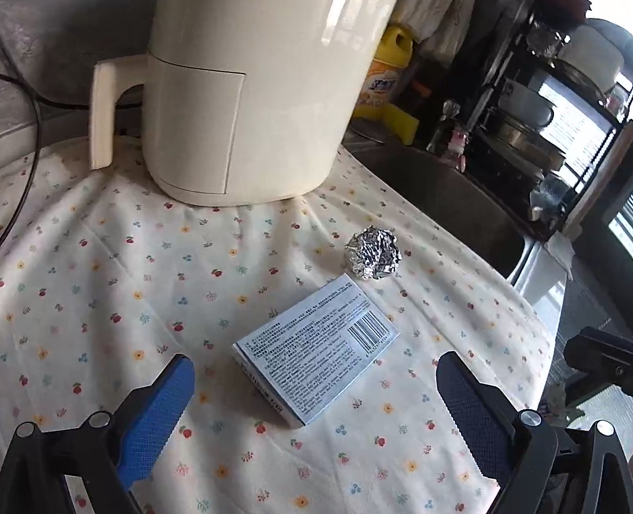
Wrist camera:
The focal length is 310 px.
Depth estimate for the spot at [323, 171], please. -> 12.7 in
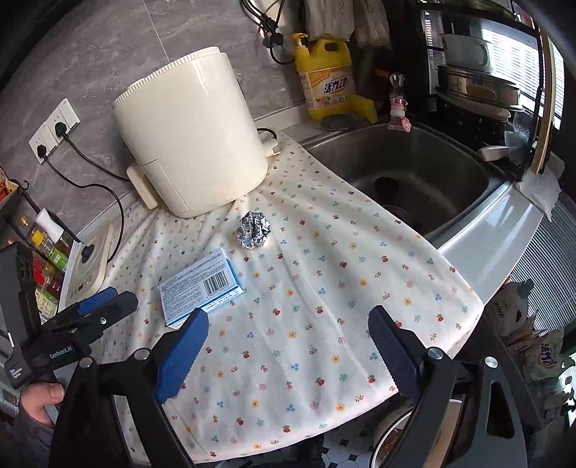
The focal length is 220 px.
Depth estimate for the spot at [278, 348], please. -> 7.8 in
